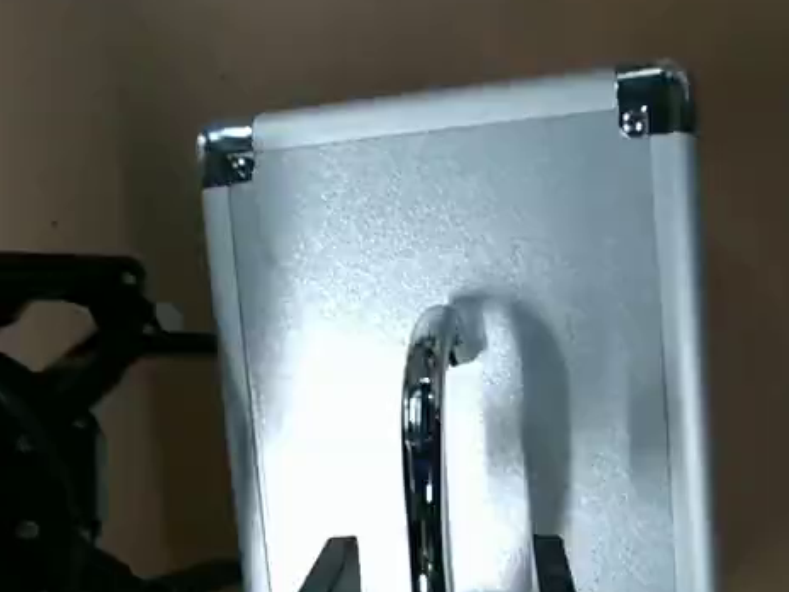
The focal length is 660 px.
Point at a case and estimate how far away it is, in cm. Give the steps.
Position in the image: (526, 211)
Opposite edges: (229, 435), (703, 385)
Span in the image = sqrt((703 - 229)^2 + (435 - 385)^2) = 477 px
Real span ≈ 14.8 cm
Depth = focal length * real span / span in the image = 660 * 14.8 / 477 = 20.5 cm
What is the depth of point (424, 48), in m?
0.351
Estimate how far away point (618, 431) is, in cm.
19.8
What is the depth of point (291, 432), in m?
0.208
